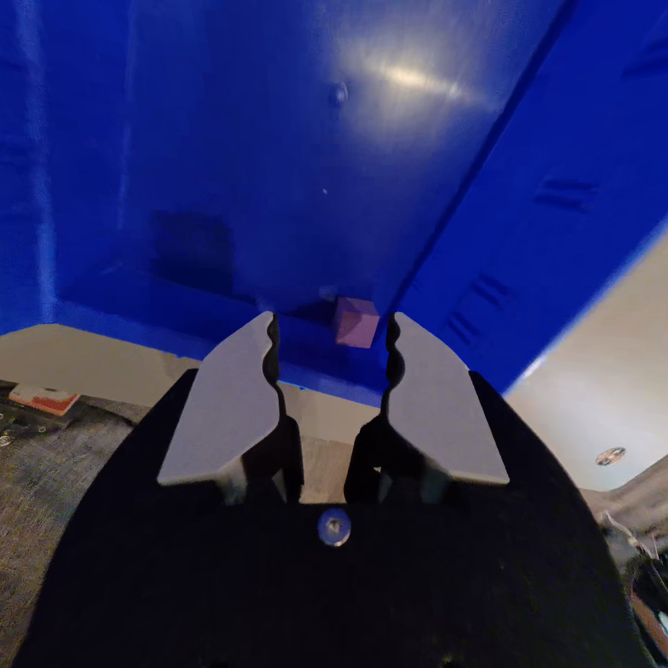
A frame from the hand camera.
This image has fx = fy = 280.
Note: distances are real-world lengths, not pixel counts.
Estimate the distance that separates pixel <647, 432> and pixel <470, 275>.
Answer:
36.5 centimeters
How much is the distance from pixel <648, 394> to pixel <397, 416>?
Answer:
37.6 centimeters
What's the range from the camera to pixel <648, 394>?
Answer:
28.9 centimeters
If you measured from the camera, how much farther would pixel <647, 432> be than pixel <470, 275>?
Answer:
17.0 centimeters
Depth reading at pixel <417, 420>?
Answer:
7.5 centimeters
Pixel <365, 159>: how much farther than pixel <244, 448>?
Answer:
9.1 centimeters
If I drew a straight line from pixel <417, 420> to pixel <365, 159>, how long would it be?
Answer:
14.7 centimeters
